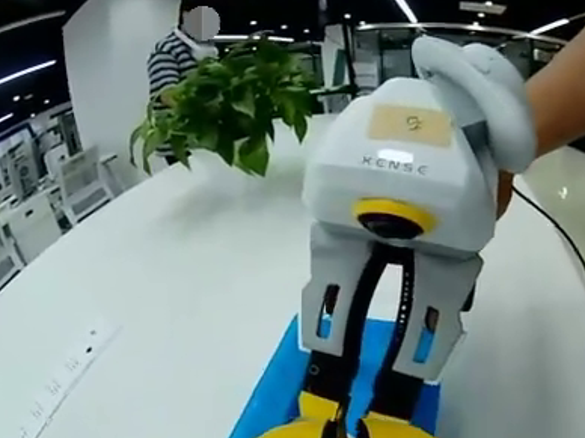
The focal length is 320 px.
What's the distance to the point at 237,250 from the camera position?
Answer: Approximately 483 mm.
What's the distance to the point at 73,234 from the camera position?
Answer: Approximately 781 mm.
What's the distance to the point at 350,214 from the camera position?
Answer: Approximately 108 mm.
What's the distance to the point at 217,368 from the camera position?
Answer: Approximately 280 mm.
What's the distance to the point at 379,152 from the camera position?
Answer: Approximately 89 mm.
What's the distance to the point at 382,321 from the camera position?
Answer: Approximately 227 mm.
